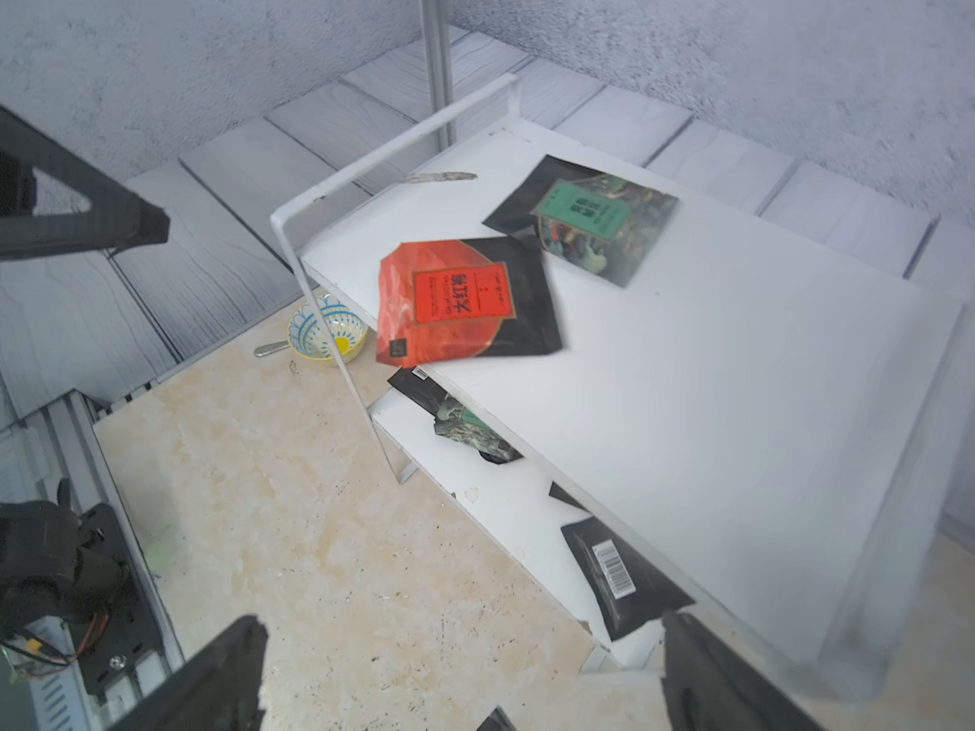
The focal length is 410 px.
**Question:** distance gripper fingertips→the green label seen at (579, 206)? Use centimetres. Roughly is fine. Reply in plain English.
**Answer:** Close to 22 centimetres.

